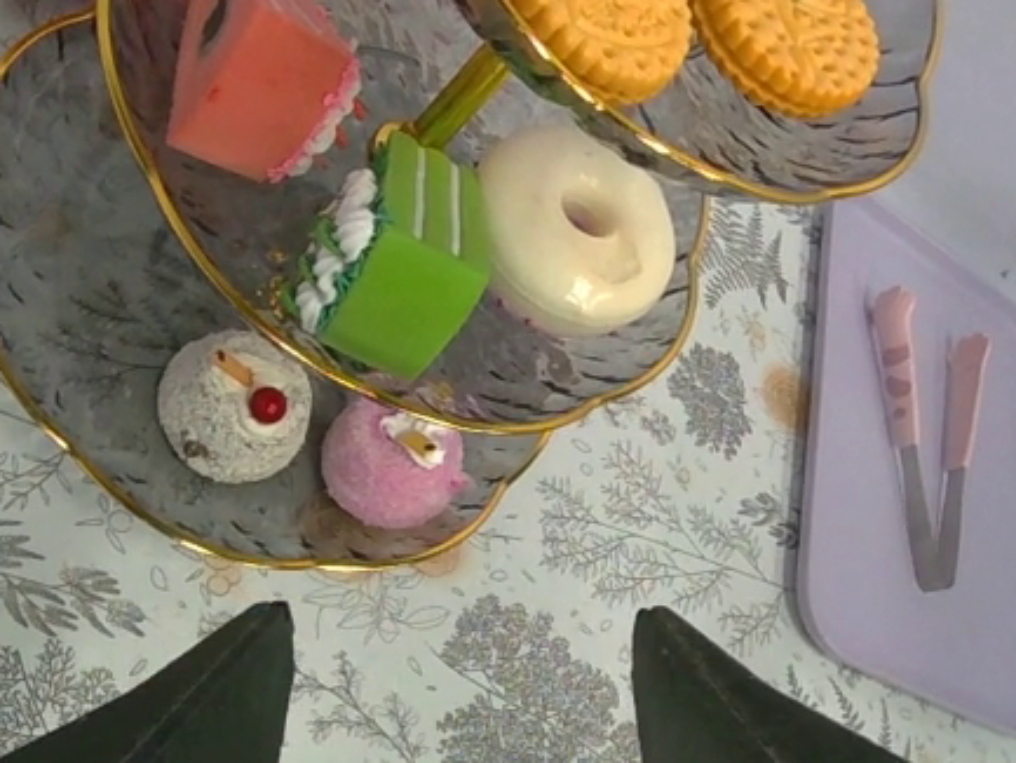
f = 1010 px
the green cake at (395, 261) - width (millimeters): 44
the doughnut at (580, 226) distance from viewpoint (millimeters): 308
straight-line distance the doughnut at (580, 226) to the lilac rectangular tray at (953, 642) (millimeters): 406
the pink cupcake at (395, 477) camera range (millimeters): 373
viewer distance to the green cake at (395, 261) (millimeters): 250
